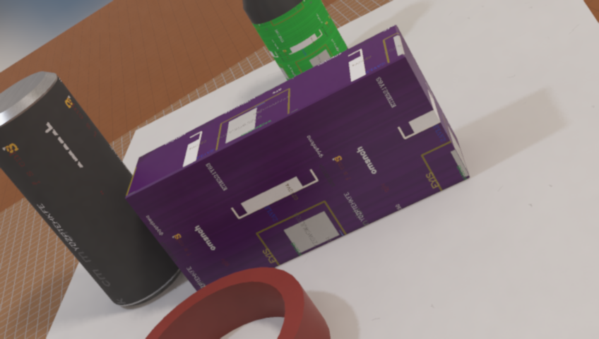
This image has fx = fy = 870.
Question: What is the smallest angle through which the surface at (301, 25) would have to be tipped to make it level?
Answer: 90 deg.

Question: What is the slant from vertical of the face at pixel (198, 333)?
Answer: 0 deg.

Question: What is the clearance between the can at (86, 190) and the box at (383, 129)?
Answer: 0.6 inches.

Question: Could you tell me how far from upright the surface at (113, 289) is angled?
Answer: 0 deg.

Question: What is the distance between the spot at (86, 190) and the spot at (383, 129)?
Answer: 6.3 inches.

